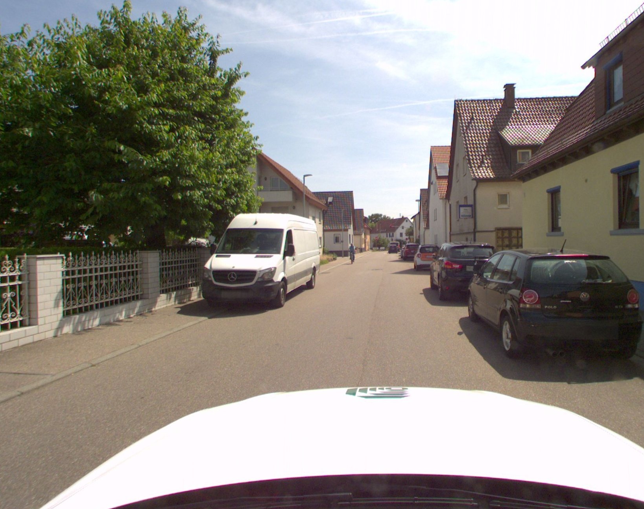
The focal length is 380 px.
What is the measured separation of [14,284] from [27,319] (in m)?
0.84

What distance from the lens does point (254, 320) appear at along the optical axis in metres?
8.66

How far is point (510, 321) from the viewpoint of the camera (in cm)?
483

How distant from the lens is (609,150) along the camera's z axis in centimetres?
776

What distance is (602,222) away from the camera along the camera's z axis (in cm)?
815

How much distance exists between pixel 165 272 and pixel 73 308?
309cm

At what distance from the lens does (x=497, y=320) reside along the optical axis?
5.40 metres

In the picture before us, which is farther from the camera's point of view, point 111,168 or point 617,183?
point 111,168

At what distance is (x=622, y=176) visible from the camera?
7.96m

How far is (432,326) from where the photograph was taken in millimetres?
6816

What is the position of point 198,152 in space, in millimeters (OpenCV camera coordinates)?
(-2983, -2496, 9874)

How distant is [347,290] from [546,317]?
9076 mm

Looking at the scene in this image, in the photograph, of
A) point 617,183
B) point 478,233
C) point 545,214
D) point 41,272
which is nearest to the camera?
point 41,272

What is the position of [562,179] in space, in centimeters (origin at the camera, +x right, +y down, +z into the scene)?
(695, -214, 1009)

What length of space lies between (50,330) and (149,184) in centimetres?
329

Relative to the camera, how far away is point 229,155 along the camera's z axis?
1172 centimetres

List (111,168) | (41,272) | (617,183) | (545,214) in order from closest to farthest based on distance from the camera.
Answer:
1. (41,272)
2. (617,183)
3. (111,168)
4. (545,214)

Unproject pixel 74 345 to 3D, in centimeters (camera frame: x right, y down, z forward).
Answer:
(-390, 144, 679)

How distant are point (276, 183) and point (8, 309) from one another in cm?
3485

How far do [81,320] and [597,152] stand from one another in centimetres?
1159

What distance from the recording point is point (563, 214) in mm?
10088

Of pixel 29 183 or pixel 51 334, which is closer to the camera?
pixel 51 334
